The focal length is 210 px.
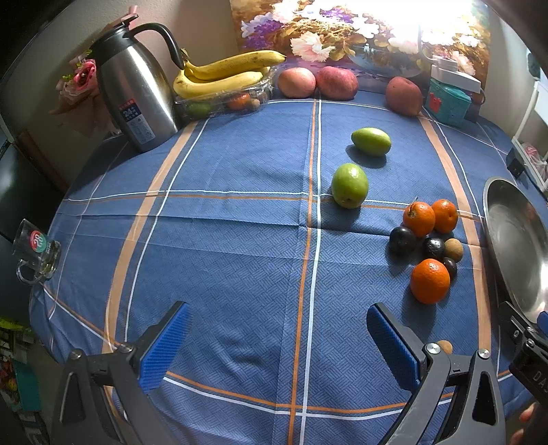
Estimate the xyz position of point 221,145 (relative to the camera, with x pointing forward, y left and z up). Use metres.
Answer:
(0.282, 0.083, 0.143)

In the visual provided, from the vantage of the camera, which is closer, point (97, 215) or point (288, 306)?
point (288, 306)

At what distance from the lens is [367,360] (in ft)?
0.47

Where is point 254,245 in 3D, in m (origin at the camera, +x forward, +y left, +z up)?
(0.203, 0.022, -0.005)

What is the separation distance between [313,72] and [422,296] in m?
0.43

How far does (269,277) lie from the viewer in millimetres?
187

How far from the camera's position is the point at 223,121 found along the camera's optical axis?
31.5 cm

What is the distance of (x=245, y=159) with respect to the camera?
258mm

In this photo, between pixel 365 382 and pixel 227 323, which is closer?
pixel 365 382

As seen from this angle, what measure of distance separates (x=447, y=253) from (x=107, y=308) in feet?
1.28

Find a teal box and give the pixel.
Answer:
(449,103)

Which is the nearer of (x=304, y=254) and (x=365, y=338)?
(x=365, y=338)

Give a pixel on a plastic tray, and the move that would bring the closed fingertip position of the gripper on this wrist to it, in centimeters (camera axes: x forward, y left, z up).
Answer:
[221,105], offset (17.8, 9.9, 27.7)

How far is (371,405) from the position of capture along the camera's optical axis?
122 millimetres

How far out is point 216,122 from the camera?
31.6cm

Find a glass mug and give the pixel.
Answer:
(36,252)

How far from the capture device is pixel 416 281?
5.82 inches

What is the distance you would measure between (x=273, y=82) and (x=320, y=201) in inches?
11.29

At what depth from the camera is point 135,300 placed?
190 mm

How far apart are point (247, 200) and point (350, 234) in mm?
115

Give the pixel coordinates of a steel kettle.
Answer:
(137,85)
